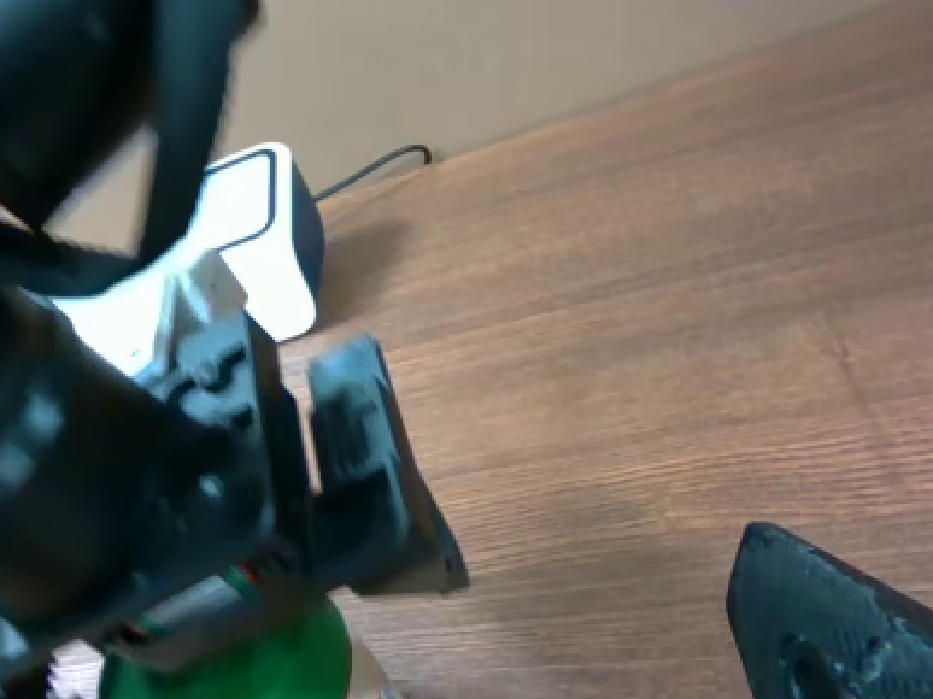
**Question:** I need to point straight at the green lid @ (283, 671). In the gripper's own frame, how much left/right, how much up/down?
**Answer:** 17 millimeters to the left, 95 millimeters down

